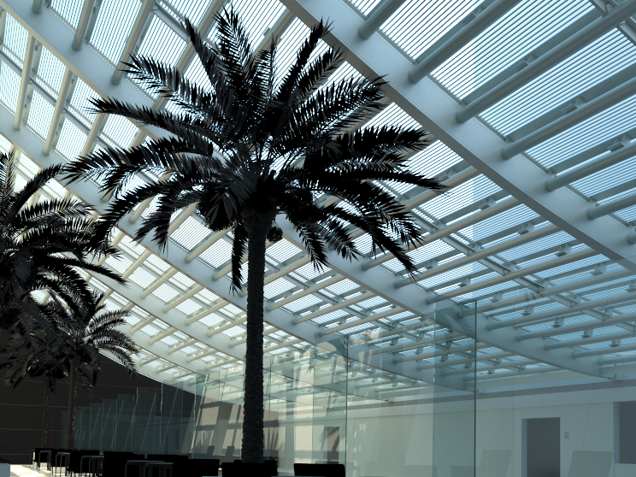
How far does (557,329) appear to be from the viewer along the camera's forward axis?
21.9 ft

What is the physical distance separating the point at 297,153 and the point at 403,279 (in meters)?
8.15

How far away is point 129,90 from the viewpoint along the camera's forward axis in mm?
16351

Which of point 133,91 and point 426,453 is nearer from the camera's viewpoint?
point 426,453

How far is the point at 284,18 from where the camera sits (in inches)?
475

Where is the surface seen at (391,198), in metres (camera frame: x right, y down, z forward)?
(1.07, -0.56, 11.33)

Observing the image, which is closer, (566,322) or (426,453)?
(566,322)

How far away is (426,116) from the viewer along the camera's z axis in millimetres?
11751

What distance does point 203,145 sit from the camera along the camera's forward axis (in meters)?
10.4

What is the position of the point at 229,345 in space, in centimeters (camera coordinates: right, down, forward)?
(-342, 409, 2860)

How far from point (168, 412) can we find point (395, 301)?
6.06m

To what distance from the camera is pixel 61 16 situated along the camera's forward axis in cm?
1617

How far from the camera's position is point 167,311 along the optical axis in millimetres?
27905

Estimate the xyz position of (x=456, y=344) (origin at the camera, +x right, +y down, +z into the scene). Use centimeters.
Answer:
(142, 108, 759)

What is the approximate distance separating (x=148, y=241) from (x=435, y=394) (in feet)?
52.2

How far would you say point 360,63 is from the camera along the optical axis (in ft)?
37.8

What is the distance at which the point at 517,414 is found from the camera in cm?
693

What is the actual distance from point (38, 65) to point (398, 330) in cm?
1300

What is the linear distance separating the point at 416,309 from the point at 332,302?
3.30 meters

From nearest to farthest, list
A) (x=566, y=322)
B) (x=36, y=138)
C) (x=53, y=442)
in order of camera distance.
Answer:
(x=566, y=322), (x=36, y=138), (x=53, y=442)

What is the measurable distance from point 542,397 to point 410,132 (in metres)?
4.41

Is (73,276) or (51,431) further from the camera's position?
(51,431)

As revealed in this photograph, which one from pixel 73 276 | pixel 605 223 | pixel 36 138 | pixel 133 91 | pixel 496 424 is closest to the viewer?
pixel 496 424
